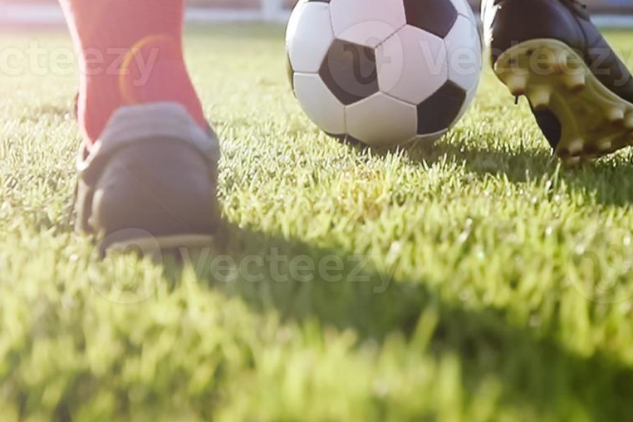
- Could you estimate how far the soccer ball at (383, 51) is from the camera?
- I'd estimate 1.30 meters.
- Depth estimate for the football cleat at (559, 66), please.
- Roughly 1.10 meters from the viewpoint.
